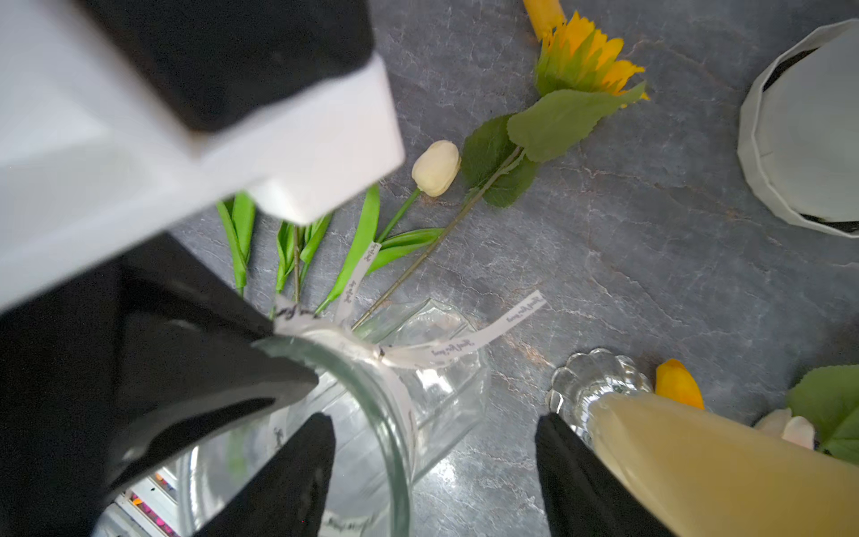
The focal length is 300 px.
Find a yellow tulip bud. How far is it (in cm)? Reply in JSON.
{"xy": [434, 170], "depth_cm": 25.2}
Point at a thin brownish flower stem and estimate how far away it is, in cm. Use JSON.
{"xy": [511, 161], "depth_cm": 26.1}
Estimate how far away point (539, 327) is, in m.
0.276
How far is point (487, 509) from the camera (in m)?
0.277
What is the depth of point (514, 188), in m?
0.271
